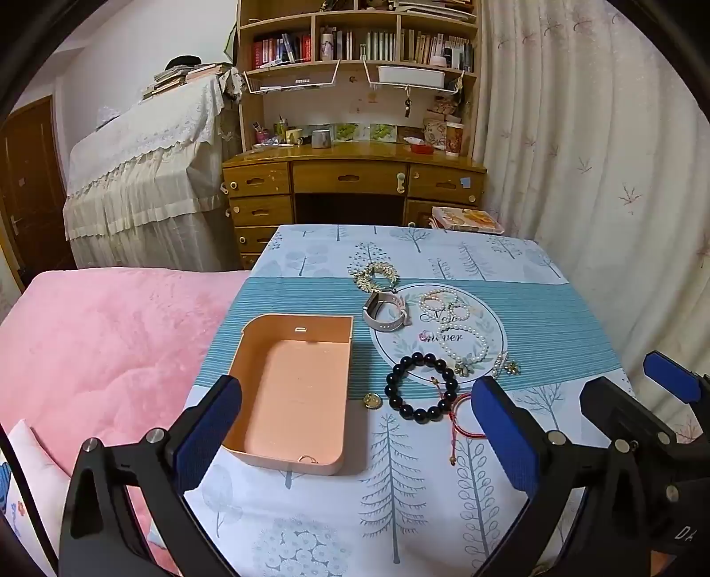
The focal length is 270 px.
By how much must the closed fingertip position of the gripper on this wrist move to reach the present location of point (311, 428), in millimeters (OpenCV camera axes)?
(-43, 98, 130)

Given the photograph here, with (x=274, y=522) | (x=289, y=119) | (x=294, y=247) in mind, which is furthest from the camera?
(x=289, y=119)

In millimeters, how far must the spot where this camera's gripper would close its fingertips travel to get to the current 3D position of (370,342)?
227

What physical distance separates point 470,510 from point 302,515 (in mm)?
159

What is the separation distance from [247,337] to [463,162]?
1.145 meters

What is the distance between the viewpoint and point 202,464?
0.223 ft

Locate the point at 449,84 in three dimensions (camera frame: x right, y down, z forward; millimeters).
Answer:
(456, -1030, 936)

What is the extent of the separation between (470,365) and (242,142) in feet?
4.743

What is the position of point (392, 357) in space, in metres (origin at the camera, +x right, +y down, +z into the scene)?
(0.050, 0.070, 0.337)

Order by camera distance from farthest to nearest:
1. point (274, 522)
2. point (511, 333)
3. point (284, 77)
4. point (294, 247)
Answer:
point (284, 77)
point (294, 247)
point (511, 333)
point (274, 522)

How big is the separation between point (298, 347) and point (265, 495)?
0.190 m

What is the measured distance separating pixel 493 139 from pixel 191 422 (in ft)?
4.247

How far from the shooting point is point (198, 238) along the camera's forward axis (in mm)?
1155

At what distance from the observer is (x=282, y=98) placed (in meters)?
1.226

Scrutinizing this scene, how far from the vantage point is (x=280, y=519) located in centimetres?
18.6

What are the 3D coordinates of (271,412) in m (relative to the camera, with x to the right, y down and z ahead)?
(-0.090, 0.122, 0.274)

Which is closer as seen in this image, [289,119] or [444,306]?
[444,306]

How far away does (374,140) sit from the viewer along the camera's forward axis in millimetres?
1386

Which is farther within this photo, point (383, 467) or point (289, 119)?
point (289, 119)

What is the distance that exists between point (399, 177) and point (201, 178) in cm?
90.5

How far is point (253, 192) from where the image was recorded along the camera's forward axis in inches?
43.70

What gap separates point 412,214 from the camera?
113.5 centimetres

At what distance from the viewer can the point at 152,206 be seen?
3.426 ft

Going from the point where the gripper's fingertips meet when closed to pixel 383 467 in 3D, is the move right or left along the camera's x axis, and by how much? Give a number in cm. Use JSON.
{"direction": "right", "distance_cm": 3.0}

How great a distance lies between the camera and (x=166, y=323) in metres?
0.541

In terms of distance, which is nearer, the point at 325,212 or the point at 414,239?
the point at 414,239

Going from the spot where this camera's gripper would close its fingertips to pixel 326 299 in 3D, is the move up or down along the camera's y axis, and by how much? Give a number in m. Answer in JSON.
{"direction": "up", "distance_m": 0.037}
